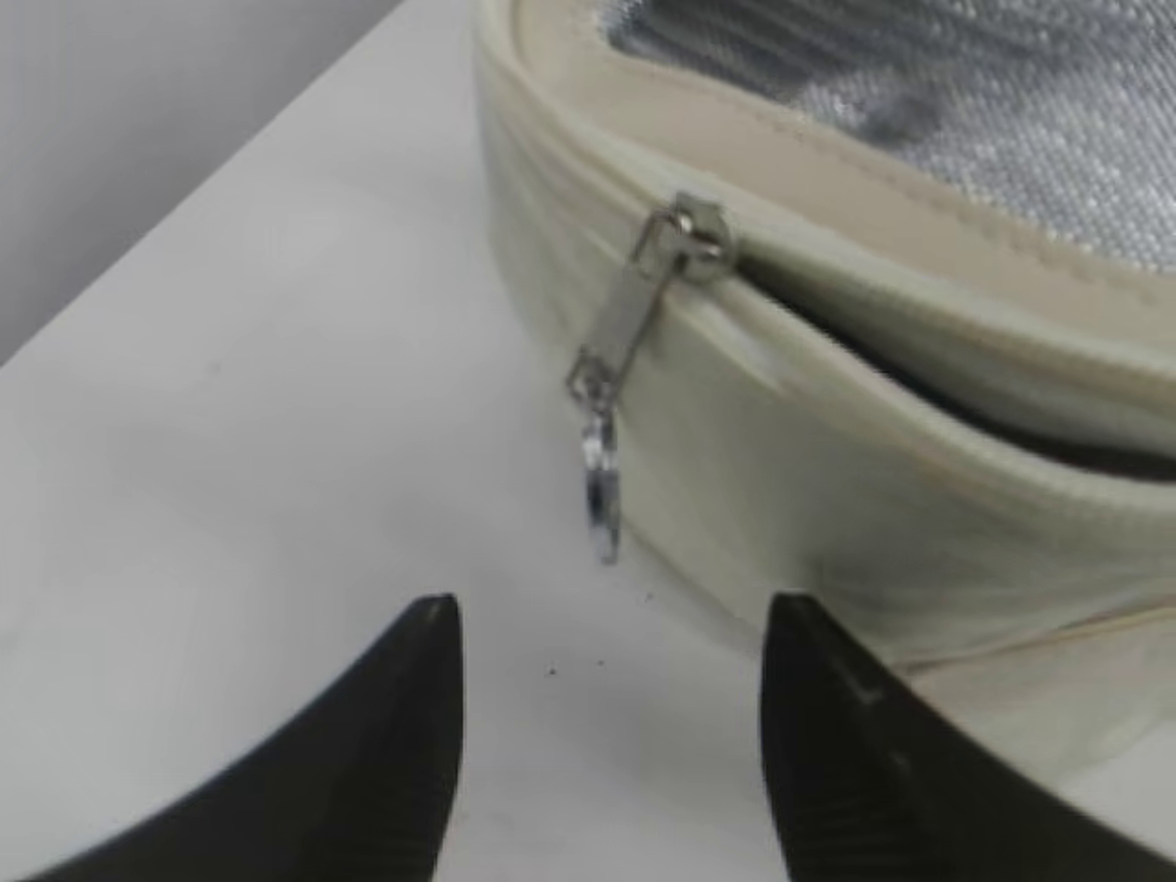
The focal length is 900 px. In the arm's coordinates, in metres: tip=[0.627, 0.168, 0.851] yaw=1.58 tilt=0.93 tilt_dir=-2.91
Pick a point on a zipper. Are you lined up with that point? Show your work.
Zipper: at (688, 239)
Going straight down, the gripper lands at: (721, 767)
Gap right in the picture ≈ 0.020 m, ignoring height (the point only appears left of the landing spot because of the viewpoint)
Gap up in the picture ≈ 0.034 m
Picture right, in the arm's axes = (cos(yaw), sin(yaw)) = (cos(1.58), sin(1.58)) = (-0.009, 1.000)
Picture up, in the arm's axes = (-sin(yaw), cos(yaw)) = (-1.000, -0.009)
Move = gap right × picture right + gap up × picture up = 0.020 × (-0.009, 1.000) + 0.034 × (-1.000, -0.009) = (-0.034, 0.020) m
Goal = tip + move = (0.627, 0.168) + (-0.034, 0.020) = (0.593, 0.188) m
Distance to move = √((-0.034)² + 0.020²) = 0.039 m
Lined up (within 0.02 m)? 0.039 ≥ 0.02, so no
